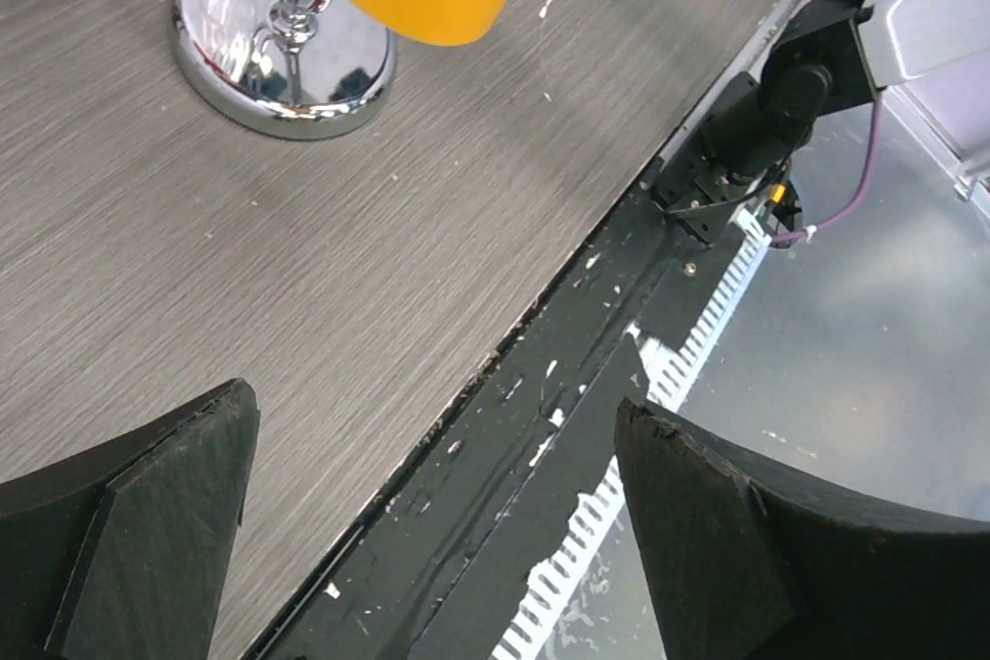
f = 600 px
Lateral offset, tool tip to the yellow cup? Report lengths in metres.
0.004m to the right
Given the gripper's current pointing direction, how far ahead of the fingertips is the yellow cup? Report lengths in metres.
~0.142m
